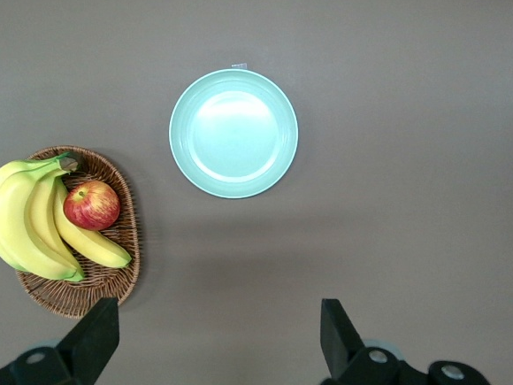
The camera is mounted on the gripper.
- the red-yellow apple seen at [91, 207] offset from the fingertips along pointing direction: 33.2cm
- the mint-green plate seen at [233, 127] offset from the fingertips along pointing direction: 39.0cm
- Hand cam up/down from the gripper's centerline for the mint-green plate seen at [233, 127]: up
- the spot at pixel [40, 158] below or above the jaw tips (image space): above
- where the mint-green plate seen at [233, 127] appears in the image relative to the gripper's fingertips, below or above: above
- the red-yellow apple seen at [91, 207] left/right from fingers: left: 21.0cm
